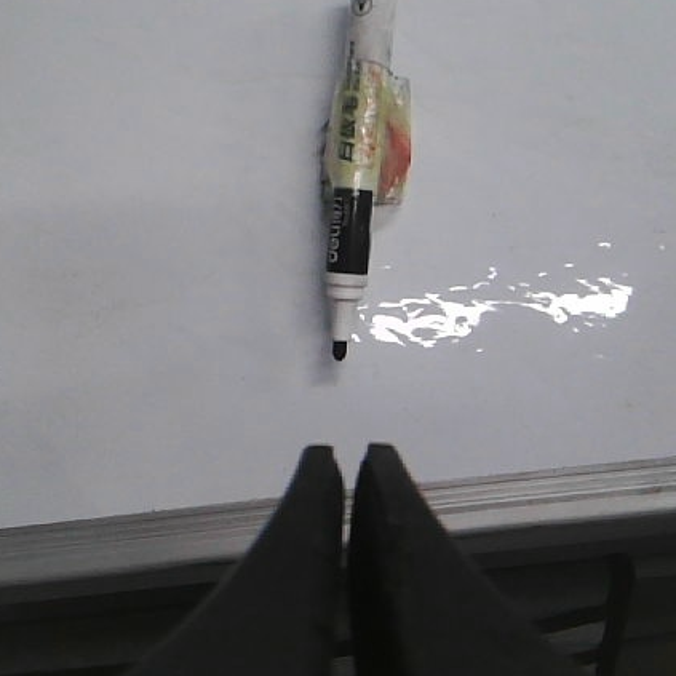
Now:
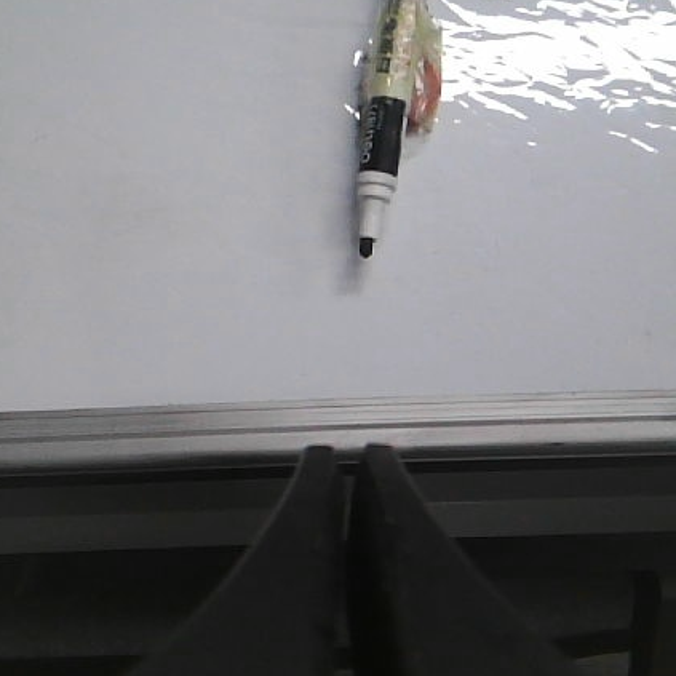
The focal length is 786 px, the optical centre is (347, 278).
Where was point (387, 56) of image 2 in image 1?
[349, 141]
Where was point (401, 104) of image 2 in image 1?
[368, 194]
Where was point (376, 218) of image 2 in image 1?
[348, 320]
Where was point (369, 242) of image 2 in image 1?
[343, 345]
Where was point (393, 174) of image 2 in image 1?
[364, 273]
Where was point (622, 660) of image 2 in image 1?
[598, 630]
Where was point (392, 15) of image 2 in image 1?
[352, 91]
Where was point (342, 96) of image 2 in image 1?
[304, 163]
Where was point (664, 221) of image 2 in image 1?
[646, 283]
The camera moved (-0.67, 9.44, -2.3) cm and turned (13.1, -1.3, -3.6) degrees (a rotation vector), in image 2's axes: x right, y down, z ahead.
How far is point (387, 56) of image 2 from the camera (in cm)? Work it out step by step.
Match in image 1: (349, 141)
Lens distortion: small
Without the rotation = (349, 141) rotated by (-13.1, 1.3, 3.6) degrees = (370, 323)
Shift in y = 323 − 56 = 267 px
Pixels from centre = 323 − 278 = 45 px
Depth = (focal length × move down − pixels from centre × move ahead) / shift = (786 × 9.44 − 45 × (-2.3)) / 267 = (7419.84 − (-103.5)) / 267 = 7523.34 / 267 = 28.2 cm
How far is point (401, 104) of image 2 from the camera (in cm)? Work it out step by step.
Match in image 1: (368, 194)
Lens distortion: small
Without the rotation = (368, 194) rotated by (-13.1, 1.3, 3.6) degrees = (386, 376)
Shift in y = 376 − 104 = 272 px
Pixels from centre = 376 − 278 = 98 px
Depth = (focal length × move down − pixels from centre × move ahead) / shift = (786 × 9.44 − 98 × (-2.3)) / 272 = (7419.84 − (-225.4)) / 272 = 7645.24 / 272 = 28.1 cm
